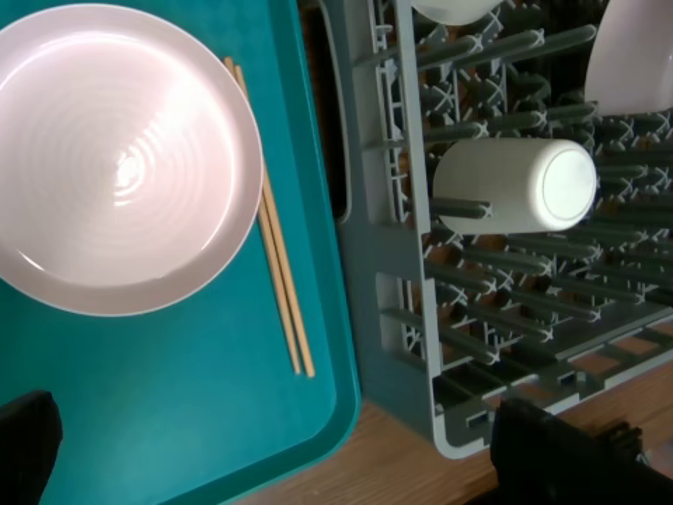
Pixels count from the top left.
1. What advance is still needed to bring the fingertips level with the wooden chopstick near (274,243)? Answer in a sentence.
Only counting the approach direction, the wooden chopstick near (274,243) is forward of the fingertip plane by 9.4 inches.
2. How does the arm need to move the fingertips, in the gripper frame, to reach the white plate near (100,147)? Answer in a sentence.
I can touch the white plate near (100,147) with my fingertips by moving 4.4 inches left, 0.3 inches up and 8.5 inches forward.
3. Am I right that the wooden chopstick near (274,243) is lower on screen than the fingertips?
No.
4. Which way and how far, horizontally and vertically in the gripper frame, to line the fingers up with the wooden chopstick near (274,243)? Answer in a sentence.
It's 0.1 inches left and 2.8 inches down in the gripper's frame.
